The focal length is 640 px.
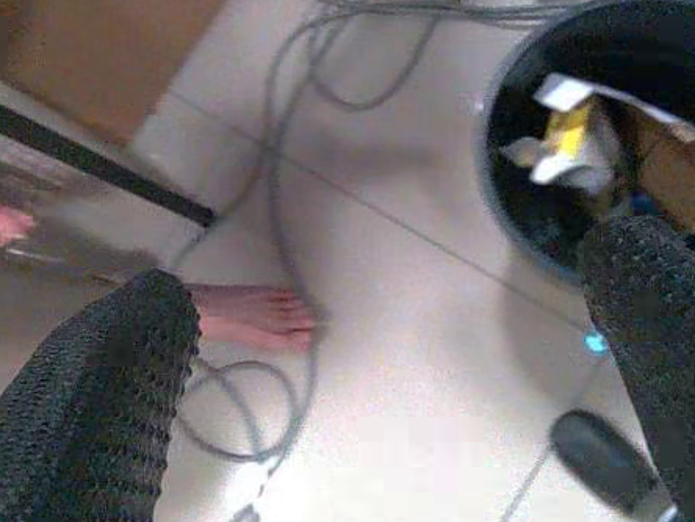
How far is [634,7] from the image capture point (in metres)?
0.481

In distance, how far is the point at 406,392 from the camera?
0.714m

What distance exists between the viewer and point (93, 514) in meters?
0.067

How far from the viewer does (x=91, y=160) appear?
586 millimetres

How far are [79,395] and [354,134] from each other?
73.6cm

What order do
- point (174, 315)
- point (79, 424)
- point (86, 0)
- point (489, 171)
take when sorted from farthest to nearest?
1. point (86, 0)
2. point (489, 171)
3. point (174, 315)
4. point (79, 424)

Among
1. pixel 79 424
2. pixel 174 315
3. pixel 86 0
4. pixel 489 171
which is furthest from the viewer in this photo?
pixel 86 0

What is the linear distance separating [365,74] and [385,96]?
4.1 cm

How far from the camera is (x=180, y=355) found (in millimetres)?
97

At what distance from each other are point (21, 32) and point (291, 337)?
16.70 inches

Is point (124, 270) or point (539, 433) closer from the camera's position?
point (539, 433)

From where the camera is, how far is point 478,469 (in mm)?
679

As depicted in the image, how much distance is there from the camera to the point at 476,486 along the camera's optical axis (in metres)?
0.677

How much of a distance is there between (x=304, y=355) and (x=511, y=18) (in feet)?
1.535

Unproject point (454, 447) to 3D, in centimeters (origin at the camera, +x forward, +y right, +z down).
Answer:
(68.9, 11.6, 20.0)

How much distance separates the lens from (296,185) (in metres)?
0.791

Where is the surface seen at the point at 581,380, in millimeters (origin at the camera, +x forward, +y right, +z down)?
(663, 243, 123)

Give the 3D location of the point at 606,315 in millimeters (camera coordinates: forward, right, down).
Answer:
(91, 37, 8)

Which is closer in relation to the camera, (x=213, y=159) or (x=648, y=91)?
(x=648, y=91)

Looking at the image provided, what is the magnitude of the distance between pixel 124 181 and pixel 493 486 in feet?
1.624

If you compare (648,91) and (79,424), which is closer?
(79,424)

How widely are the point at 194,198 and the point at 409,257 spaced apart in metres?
0.296

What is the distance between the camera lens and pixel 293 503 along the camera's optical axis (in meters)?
0.731
